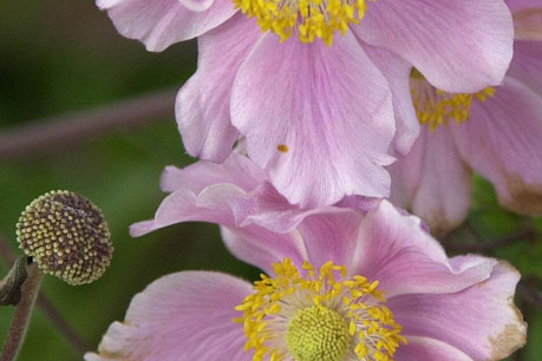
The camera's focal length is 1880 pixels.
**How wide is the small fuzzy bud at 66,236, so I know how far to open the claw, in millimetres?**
13 millimetres

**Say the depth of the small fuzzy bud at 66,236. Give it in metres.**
0.243 metres

